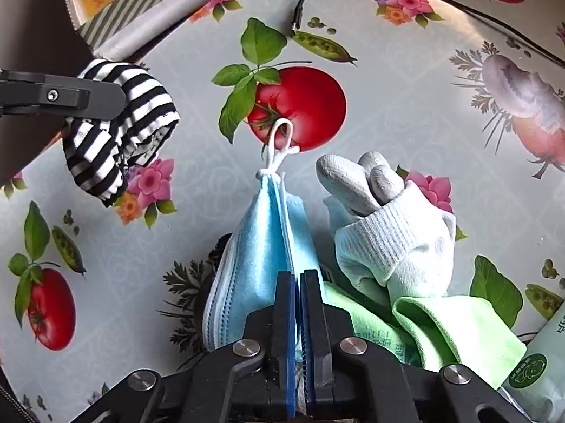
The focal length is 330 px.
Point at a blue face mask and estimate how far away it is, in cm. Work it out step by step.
Position in the image: (261, 260)
Endpoints: (236, 230), (318, 262)
Apparent size = √((318 − 236)² + (262 − 230)²) = 88 px
Actual size ≈ 4.0 cm
Distance from the camera = focal length × actual size ÷ apparent size = 330 × 4.0 ÷ 88 = 15.0 cm
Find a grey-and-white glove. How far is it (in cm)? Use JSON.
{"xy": [391, 227], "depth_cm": 13.4}
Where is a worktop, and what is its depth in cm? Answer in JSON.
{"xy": [401, 87], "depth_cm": 21.4}
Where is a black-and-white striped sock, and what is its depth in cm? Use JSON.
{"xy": [120, 130], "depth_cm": 15.0}
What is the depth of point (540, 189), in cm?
17.9
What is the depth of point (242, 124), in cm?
22.4
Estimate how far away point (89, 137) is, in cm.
13.9
